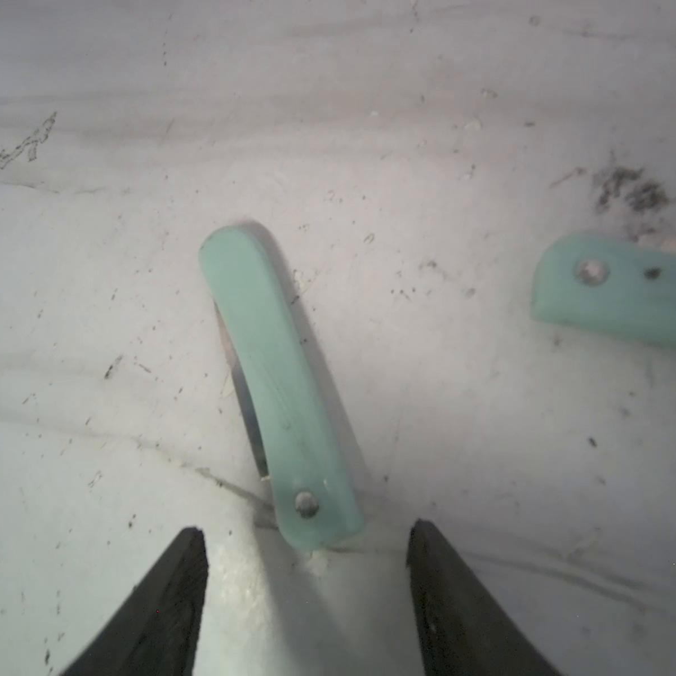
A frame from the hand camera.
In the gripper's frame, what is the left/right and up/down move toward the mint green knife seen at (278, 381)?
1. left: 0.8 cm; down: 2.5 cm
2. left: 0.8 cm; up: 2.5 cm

2

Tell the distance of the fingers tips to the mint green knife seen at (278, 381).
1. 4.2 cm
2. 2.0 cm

1

